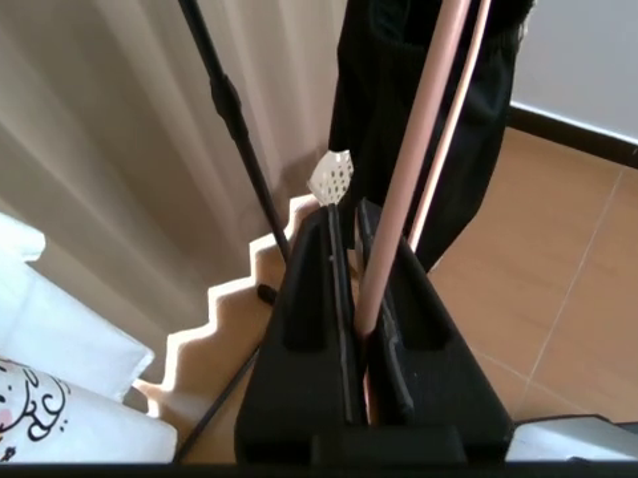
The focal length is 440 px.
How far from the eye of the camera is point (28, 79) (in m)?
0.600

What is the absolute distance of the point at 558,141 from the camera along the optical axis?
148.2 cm

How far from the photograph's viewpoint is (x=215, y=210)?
1.122 metres

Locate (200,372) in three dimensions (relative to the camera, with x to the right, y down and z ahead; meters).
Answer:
(-0.330, 0.370, 1.206)

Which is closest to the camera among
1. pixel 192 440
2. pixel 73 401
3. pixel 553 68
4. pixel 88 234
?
pixel 73 401

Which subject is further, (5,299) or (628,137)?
(628,137)

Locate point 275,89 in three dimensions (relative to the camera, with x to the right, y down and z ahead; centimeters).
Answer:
(-10.7, -37.1, 107.6)

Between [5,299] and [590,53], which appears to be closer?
[5,299]

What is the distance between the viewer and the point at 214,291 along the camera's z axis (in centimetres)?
130.4

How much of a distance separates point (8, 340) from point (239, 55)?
0.671 m

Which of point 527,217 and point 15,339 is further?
point 527,217

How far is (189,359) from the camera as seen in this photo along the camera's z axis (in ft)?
4.040

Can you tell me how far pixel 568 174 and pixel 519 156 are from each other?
16.4cm

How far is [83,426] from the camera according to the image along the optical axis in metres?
0.556

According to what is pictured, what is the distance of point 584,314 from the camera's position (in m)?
1.146

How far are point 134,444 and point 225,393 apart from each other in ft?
1.599

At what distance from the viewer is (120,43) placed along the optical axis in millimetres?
698

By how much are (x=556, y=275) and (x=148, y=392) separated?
1157 millimetres

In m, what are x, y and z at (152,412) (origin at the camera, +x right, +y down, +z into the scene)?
(-0.444, 0.461, 1.150)

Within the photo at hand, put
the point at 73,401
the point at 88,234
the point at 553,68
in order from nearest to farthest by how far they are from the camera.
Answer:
1. the point at 73,401
2. the point at 88,234
3. the point at 553,68

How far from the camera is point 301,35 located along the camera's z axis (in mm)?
1059

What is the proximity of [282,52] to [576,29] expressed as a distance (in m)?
0.832

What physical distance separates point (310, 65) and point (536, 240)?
32.31 inches
